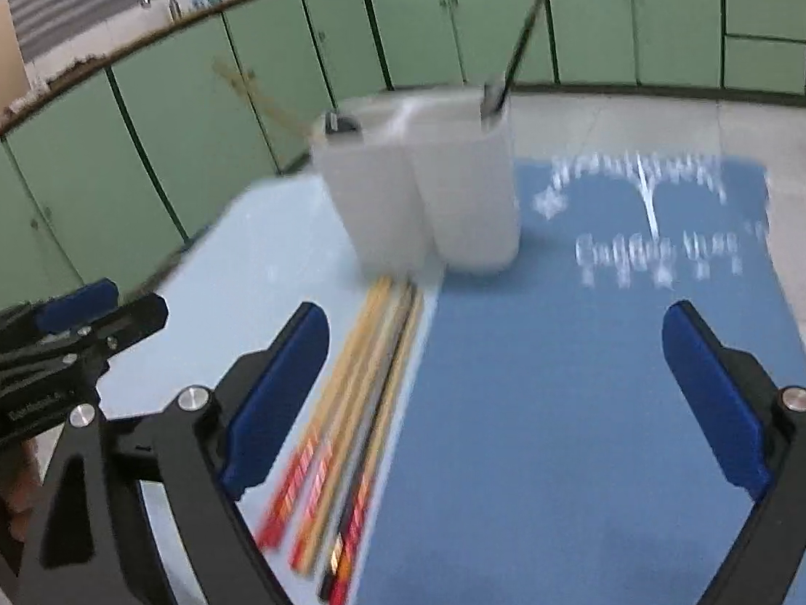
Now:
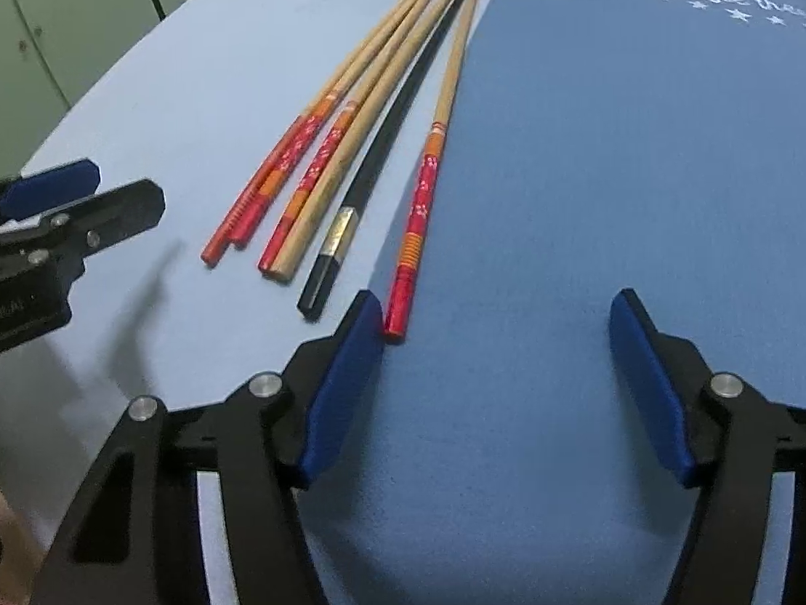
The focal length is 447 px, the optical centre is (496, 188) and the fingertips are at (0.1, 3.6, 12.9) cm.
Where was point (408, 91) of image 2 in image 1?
[370, 429]
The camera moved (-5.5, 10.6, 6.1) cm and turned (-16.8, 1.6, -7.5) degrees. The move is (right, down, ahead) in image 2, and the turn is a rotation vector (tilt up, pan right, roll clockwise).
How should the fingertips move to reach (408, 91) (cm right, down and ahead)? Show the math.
In image 1: (370, 429)
Lens distortion: too large to triangulate
Estimated depth ≈ 19.7 cm
Right of the camera ≈ -4.0 cm
Down from the camera ≈ -4.4 cm
Offset = (right, down, depth) - fingertips = (-4.0, -4.4, 19.7) - (0.1, 3.6, 12.9) = (-4.1, -8.0, 6.8) cm
Between the fingers? no
